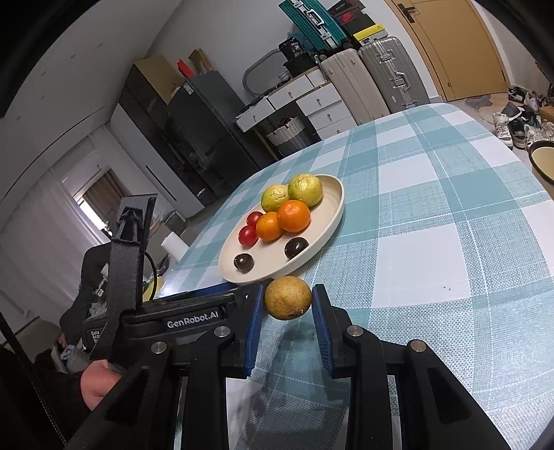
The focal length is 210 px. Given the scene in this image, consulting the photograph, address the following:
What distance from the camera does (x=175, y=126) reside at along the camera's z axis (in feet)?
6.684

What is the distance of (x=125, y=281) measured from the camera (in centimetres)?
11.0

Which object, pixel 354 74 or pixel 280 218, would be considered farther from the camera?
pixel 354 74

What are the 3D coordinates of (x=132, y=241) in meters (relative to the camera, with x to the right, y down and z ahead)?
(-0.107, 0.001, 0.120)

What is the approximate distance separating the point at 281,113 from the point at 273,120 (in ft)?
0.547

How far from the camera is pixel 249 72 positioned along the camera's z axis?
5.415ft

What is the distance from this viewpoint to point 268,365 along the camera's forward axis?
0.155 m

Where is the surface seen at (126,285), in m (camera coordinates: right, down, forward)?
(-0.108, 0.031, 0.110)

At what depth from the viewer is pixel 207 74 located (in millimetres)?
1627

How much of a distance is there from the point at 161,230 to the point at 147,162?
2.186 metres

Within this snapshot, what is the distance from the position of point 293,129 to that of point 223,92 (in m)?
0.948

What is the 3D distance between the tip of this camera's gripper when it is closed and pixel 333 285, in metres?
0.065

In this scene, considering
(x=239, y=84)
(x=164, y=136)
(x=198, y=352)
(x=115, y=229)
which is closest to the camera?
(x=198, y=352)

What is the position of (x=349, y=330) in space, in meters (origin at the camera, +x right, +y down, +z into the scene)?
(0.025, 0.036, 0.077)

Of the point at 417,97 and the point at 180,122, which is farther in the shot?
the point at 180,122

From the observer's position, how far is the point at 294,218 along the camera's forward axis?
0.249 m

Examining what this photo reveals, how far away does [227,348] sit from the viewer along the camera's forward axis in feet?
0.235

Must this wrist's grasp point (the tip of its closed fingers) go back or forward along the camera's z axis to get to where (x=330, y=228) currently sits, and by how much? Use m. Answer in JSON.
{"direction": "forward", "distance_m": 0.071}

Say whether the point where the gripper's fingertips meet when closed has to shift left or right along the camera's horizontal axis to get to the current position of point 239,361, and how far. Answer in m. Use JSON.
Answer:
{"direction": "left", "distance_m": 0.018}

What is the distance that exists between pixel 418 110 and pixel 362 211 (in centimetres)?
35.6

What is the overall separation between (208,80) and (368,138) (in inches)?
84.74

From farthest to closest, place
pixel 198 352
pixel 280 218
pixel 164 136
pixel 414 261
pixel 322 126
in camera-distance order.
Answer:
pixel 164 136 > pixel 322 126 > pixel 280 218 > pixel 414 261 > pixel 198 352

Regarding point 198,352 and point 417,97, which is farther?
point 417,97

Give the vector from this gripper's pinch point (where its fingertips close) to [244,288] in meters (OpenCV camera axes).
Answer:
(-0.036, 0.004, 0.041)

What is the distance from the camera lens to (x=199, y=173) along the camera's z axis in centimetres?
252.1

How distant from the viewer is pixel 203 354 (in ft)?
0.208

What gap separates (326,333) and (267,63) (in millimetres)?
2289
